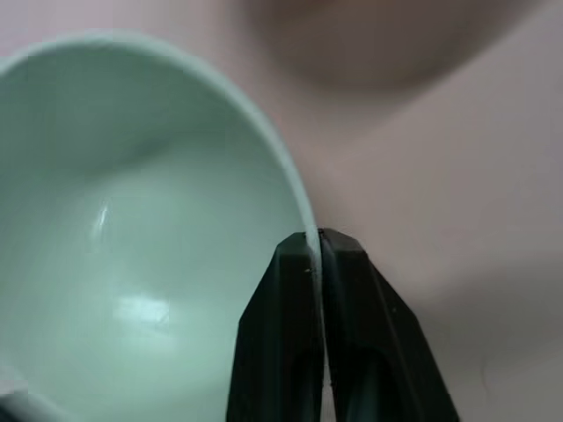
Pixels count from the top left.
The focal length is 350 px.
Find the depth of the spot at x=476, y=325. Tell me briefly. Around 4.4 inches.
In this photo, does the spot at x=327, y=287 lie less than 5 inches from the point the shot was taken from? yes
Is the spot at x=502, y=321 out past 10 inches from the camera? no
